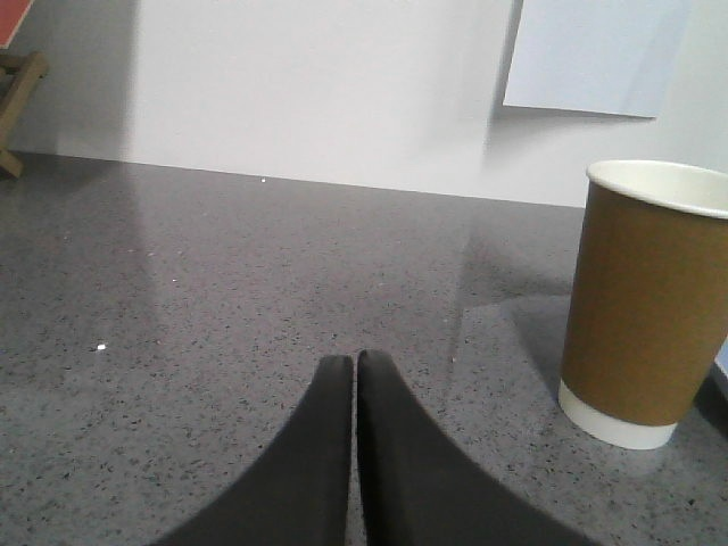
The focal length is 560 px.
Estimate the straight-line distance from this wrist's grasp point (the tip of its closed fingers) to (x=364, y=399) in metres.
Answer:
0.02

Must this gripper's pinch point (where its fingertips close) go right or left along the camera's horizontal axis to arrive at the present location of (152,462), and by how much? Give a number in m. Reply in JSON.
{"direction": "left", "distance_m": 0.084}

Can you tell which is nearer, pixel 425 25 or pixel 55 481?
pixel 55 481

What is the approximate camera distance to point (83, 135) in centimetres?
70.3

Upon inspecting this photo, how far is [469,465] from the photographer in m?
0.08

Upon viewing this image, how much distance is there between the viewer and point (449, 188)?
70.0cm

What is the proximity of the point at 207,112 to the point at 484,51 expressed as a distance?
33.2cm

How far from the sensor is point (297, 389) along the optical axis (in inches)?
11.44

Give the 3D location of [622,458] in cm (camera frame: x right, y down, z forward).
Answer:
(12.3, 9.6, 25.8)

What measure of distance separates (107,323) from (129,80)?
429 millimetres

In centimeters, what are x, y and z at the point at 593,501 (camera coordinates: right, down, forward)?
(10.0, 10.4, 23.3)

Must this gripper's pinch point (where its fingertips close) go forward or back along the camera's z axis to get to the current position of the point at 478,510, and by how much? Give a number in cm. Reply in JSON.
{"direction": "back", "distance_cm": 5.6}

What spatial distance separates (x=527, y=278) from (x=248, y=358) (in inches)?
9.18

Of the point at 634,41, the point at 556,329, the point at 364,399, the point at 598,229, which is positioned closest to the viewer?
the point at 364,399

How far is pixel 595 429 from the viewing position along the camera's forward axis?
273 mm

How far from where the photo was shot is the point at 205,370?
302 mm

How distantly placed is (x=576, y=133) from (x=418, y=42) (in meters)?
0.22

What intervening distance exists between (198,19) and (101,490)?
55.5cm

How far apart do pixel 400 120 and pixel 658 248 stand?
467 millimetres

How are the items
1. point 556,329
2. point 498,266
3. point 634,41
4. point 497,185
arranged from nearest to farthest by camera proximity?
1. point 556,329
2. point 498,266
3. point 634,41
4. point 497,185

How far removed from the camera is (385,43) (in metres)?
0.65

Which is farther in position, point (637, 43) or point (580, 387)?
point (637, 43)

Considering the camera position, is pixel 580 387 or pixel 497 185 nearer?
pixel 580 387

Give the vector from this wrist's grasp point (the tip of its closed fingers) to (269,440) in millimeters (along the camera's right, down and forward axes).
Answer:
(-37, 57, 136)

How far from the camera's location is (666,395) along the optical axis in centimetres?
26.3

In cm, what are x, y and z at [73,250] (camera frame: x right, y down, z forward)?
(-21.6, 0.2, 44.2)

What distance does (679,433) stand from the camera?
0.28m
